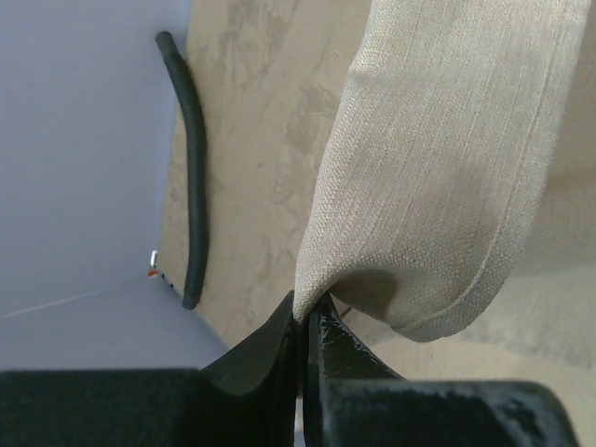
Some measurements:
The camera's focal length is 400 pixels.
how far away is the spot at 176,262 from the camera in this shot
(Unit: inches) Roughly 26.0 in.
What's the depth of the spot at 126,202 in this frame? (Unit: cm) Roughly 64.6 cm.
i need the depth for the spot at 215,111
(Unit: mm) Roughly 520 mm.
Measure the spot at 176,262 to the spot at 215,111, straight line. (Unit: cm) Roughly 26.4 cm.
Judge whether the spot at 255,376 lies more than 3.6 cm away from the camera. Yep.
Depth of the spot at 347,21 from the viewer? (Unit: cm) Roughly 36.2 cm.
